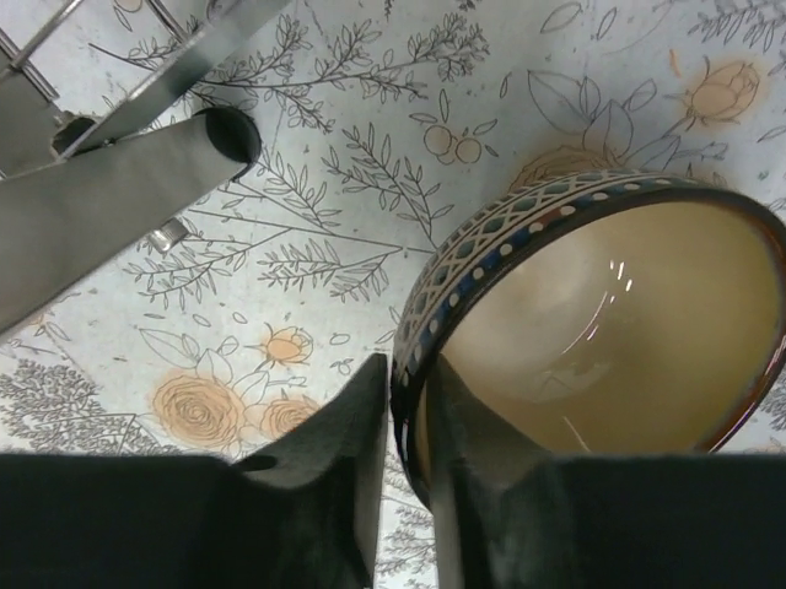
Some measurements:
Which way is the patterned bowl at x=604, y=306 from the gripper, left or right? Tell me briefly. The patterned bowl lies to the gripper's right.
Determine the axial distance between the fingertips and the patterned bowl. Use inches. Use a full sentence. The axial distance from the jaws to the patterned bowl is 1.0 inches.
